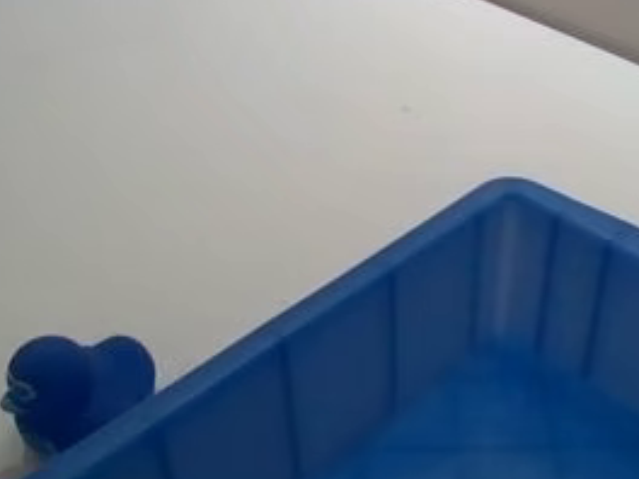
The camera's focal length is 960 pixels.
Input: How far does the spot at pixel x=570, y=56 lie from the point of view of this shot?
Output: 580 millimetres.
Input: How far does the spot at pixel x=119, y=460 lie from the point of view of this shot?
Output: 259 millimetres.
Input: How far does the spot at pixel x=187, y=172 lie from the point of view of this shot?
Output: 492 millimetres.
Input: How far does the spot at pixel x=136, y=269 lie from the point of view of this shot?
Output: 434 millimetres.
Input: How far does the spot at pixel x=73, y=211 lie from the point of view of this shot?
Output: 469 millimetres.
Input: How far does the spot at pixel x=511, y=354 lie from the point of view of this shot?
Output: 370 millimetres.
